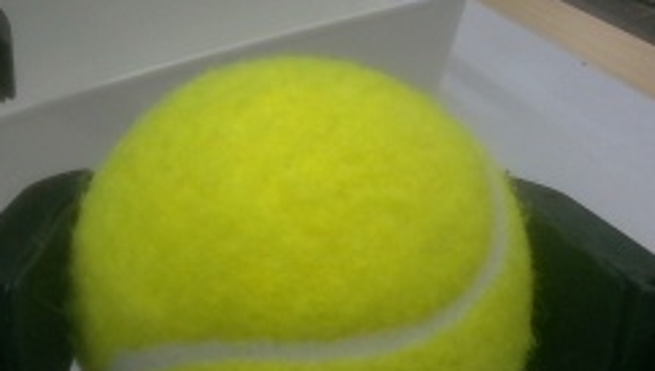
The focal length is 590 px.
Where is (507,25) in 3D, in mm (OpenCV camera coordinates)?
(128, -117, 450)

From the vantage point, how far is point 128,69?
294 mm

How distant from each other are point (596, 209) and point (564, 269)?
249 mm

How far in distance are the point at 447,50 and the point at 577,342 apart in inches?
9.04

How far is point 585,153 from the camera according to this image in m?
0.347

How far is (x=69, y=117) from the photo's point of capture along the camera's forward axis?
0.197 metres

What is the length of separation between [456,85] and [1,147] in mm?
279

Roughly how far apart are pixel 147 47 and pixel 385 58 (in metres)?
0.121

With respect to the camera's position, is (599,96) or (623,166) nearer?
(623,166)

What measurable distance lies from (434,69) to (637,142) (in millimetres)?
138

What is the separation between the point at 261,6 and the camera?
0.320 meters

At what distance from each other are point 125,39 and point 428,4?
14.7 cm

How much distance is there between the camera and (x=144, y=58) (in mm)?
296

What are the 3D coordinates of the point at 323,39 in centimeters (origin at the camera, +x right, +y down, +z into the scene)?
(-0.2, -6.0, 24.3)

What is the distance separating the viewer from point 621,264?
0.078 meters

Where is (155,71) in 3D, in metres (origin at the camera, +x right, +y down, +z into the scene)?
(-0.063, -0.042, 0.207)

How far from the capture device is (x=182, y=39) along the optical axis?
30.2 cm

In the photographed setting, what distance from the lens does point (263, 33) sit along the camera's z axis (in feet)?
1.082

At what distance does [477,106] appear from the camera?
370mm
